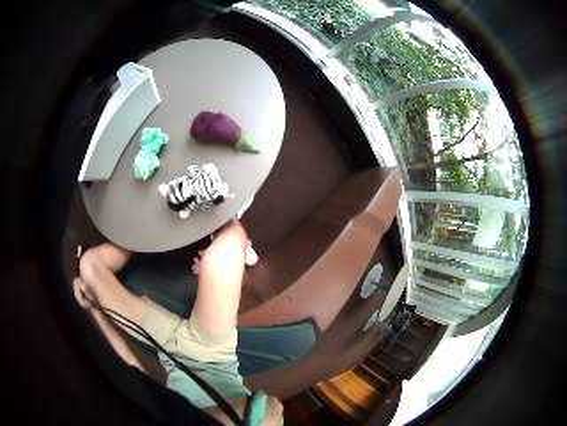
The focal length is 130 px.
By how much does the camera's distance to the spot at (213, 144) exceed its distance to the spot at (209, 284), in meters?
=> Depth difference is 0.066 metres.
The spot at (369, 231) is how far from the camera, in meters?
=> About 0.789 metres.
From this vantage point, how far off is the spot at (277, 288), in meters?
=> About 0.582 metres.
